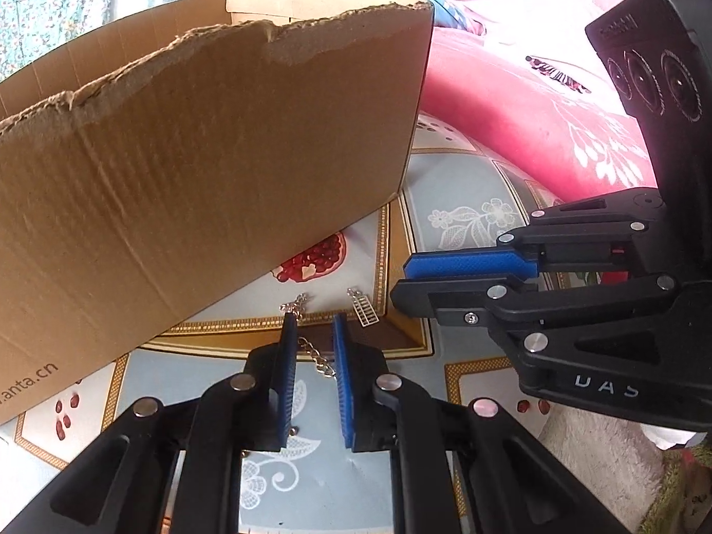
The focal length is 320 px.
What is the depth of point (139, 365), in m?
0.118
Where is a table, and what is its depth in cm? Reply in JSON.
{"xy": [468, 207], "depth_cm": 17.4}
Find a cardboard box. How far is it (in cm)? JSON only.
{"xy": [160, 202], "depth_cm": 8.7}
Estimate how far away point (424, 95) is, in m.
0.287
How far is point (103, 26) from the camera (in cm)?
16.7
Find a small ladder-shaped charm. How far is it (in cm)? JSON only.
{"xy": [361, 312], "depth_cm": 13.6}
